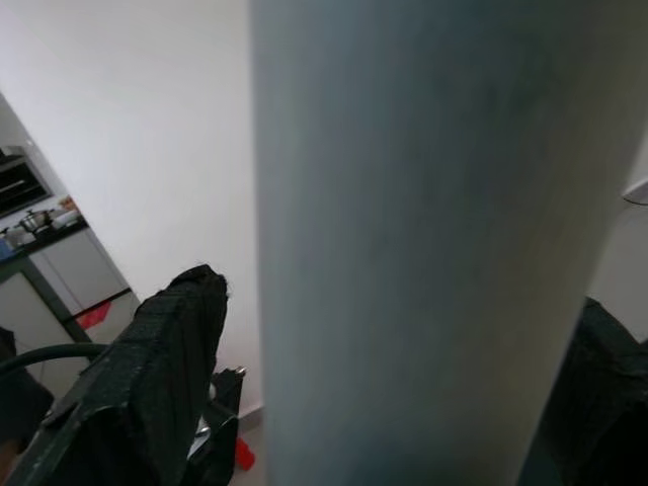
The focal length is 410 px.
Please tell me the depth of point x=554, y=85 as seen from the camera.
The depth is 2.3 in.
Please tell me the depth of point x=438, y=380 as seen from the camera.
The depth is 2.4 in.
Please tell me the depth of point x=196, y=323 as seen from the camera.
The depth is 3.3 in.
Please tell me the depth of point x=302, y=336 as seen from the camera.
The depth is 2.7 in.
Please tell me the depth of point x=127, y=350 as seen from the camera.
The depth is 2.6 in.
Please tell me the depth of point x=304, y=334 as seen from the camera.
The depth is 2.7 in.
